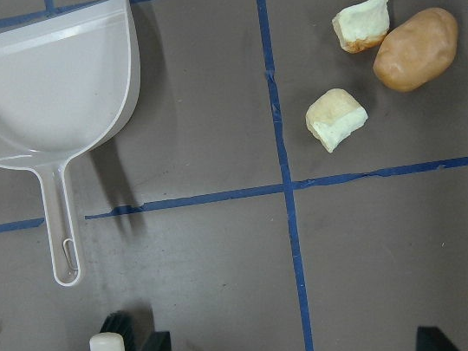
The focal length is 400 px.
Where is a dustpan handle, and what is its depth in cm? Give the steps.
Pixel: (61, 223)
Opposite edges: (50, 165), (72, 285)
Apparent size = sqrt((72 - 50)**2 + (285 - 165)**2) = 122 px
True size ~ 12.8 cm
Depth = focal length * true size / apparent size = 400 * 12.8 / 122 = 42.0 cm
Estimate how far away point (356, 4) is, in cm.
42.1
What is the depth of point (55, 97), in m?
0.474
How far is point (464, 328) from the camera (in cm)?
48.7
